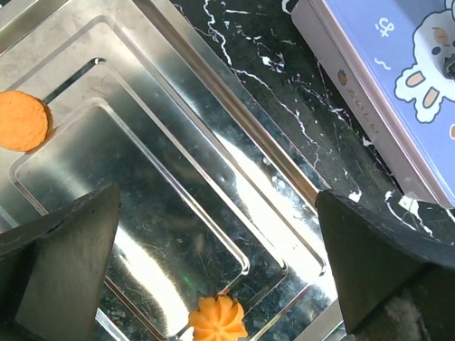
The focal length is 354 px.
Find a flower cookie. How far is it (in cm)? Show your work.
Pixel: (219, 323)
Opposite edges: (191, 327), (242, 320)
Size in pixels = √((242 - 191)² + (327 - 320)²) = 51 px
Actual size ≈ 3.8 cm
Distance from the camera = focal length · actual size / size in pixels = 354 · 3.8 / 51 = 26.4 cm
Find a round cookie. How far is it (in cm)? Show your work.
Pixel: (18, 120)
Opposite edges: (11, 150), (23, 91)
Size in pixels = √((23 - 11)² + (150 - 91)²) = 60 px
Actual size ≈ 4.4 cm
Distance from the camera = focal length · actual size / size in pixels = 354 · 4.4 / 60 = 26.0 cm
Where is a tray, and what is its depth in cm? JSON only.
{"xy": [161, 40], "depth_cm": 27.0}
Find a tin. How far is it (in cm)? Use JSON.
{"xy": [386, 94], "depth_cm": 23.4}
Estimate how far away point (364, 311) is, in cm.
10.2
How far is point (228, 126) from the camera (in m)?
0.274
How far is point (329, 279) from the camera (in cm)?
28.1
